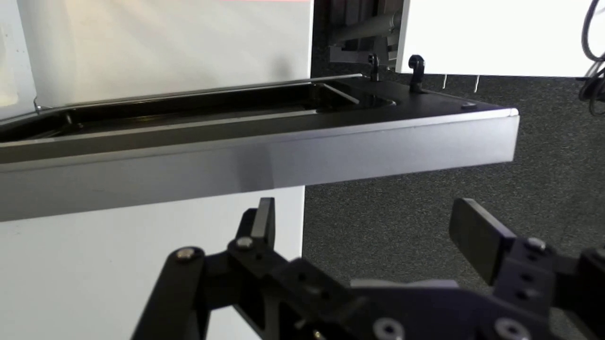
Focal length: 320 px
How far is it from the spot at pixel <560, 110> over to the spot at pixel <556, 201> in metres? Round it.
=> 0.5
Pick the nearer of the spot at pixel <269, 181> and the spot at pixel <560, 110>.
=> spot at pixel <269, 181>
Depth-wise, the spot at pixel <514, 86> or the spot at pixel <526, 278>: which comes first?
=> spot at pixel <526, 278>
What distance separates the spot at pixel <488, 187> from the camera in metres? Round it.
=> 1.5
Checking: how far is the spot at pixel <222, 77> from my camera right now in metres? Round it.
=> 0.4
